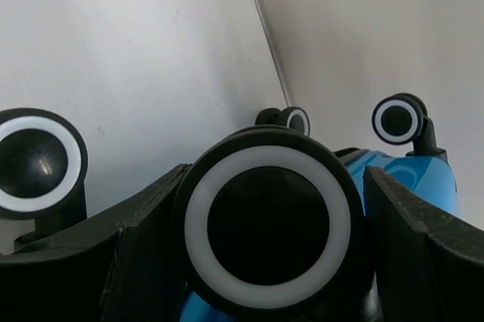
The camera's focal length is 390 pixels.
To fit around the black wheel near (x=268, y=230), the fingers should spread 50 mm.
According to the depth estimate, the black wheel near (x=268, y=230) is 105 mm from the camera.
